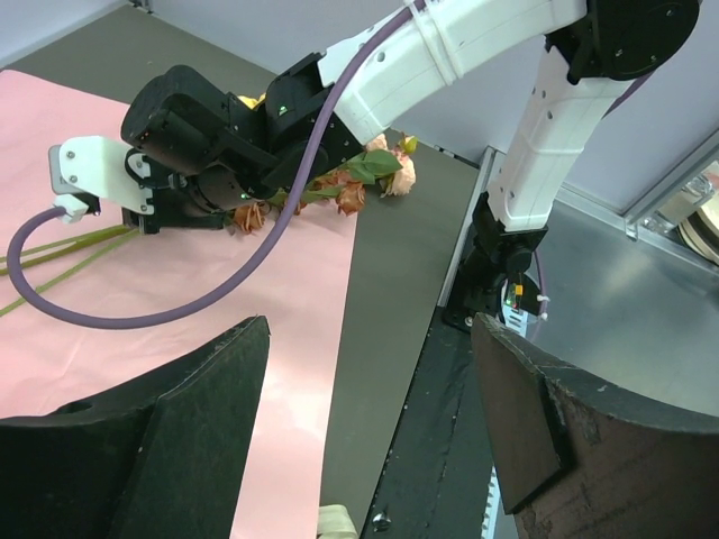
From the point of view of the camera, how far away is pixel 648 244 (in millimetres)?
793

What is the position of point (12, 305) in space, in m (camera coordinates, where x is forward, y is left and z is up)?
(0.447, 0.363, -0.037)

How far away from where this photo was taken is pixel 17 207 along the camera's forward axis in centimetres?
50.9

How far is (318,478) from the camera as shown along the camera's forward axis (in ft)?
1.42

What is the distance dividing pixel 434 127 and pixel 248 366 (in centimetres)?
79.0

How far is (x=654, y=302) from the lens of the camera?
71.0 cm

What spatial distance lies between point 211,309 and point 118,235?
0.486 ft

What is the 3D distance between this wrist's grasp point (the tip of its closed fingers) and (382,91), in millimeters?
225

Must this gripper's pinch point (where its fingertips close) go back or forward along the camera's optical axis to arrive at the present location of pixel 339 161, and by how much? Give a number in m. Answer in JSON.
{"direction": "forward", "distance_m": 0.207}

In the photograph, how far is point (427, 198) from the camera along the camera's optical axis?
70.9 centimetres

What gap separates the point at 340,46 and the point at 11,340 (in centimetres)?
42.0

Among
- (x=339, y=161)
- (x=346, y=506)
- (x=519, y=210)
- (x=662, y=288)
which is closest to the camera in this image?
(x=339, y=161)

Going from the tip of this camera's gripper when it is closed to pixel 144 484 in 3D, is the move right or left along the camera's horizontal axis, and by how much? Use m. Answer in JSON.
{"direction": "left", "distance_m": 0.037}

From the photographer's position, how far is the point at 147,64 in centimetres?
71.2

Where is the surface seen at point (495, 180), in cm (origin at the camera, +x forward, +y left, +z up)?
(49.2, -14.7, 10.1)

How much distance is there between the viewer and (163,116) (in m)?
0.30

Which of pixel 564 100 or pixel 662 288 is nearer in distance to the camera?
pixel 564 100

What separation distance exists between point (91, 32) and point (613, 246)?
96.0cm

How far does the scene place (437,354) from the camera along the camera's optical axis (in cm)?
55.0

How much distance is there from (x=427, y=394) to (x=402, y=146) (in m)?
0.37

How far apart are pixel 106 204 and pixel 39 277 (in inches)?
4.64

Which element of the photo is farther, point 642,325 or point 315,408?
point 642,325

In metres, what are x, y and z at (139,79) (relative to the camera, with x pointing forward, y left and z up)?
(0.688, 0.357, 0.303)

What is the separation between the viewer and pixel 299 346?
0.51 metres

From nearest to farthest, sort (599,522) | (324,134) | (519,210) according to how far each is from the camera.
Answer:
(599,522) < (324,134) < (519,210)

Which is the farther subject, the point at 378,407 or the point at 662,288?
the point at 662,288

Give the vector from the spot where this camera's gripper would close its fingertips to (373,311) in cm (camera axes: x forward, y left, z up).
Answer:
(41.2, -1.0, -3.4)
